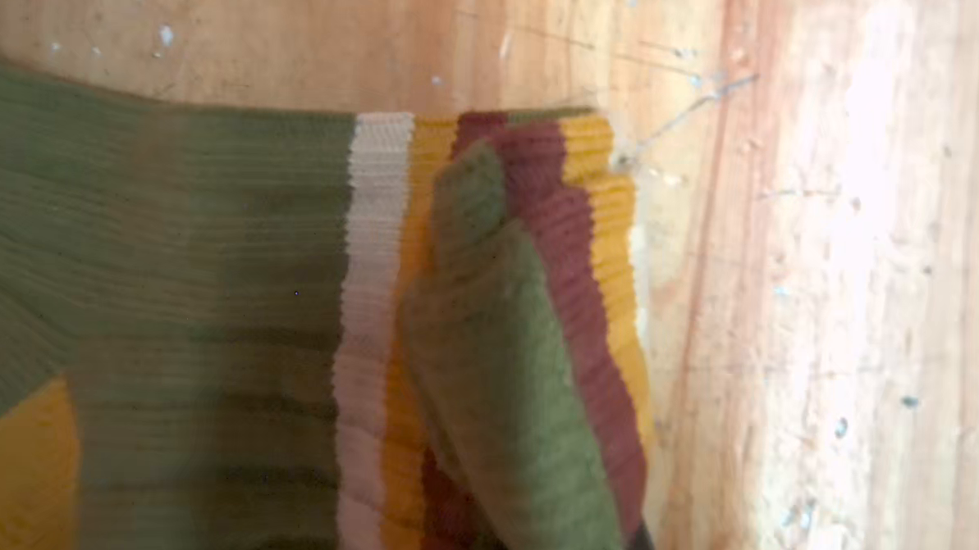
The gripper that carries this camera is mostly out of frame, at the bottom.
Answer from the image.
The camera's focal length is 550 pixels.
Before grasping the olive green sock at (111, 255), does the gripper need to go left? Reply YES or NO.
YES
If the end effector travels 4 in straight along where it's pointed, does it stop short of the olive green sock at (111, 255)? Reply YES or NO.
NO
